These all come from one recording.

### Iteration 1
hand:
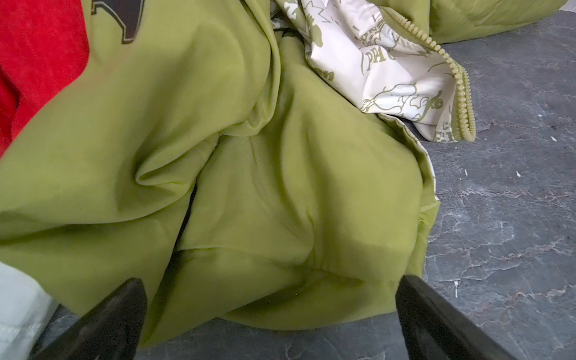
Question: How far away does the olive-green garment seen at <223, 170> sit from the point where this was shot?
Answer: 14.8 cm.


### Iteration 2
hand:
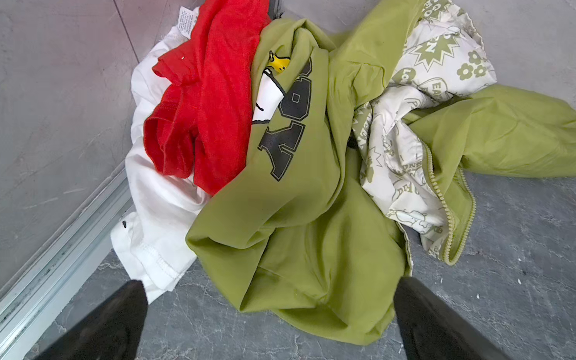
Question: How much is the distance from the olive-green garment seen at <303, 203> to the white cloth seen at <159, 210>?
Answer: 13.4 cm.

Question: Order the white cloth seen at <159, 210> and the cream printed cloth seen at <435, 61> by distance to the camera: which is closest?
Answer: The white cloth.


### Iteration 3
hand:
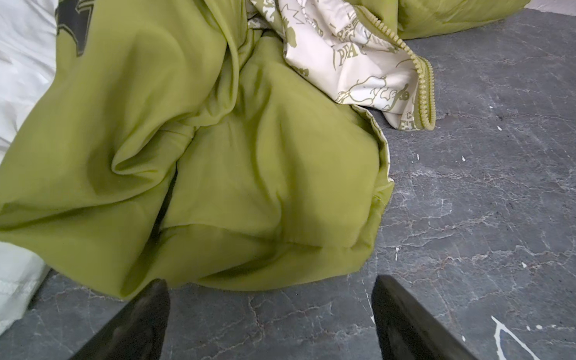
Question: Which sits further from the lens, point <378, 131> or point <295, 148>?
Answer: Point <378, 131>.

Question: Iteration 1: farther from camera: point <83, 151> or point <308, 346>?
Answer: Point <308, 346>.

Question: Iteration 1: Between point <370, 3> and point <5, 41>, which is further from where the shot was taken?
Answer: Point <370, 3>.

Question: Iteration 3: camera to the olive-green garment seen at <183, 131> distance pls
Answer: 16.5 cm.

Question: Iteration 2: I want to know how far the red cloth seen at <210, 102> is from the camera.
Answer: 21.3 cm.

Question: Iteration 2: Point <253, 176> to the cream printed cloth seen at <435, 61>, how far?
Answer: 25.0 cm.

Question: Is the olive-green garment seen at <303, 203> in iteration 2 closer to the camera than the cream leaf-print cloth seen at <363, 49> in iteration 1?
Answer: No.

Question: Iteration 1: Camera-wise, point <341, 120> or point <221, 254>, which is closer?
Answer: Point <221, 254>.

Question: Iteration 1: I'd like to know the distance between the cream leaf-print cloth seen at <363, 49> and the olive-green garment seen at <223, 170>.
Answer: 11.5 cm.

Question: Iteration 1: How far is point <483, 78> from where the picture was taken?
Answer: 25.5 cm.

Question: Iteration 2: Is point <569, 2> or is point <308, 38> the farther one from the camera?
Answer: Point <569, 2>.

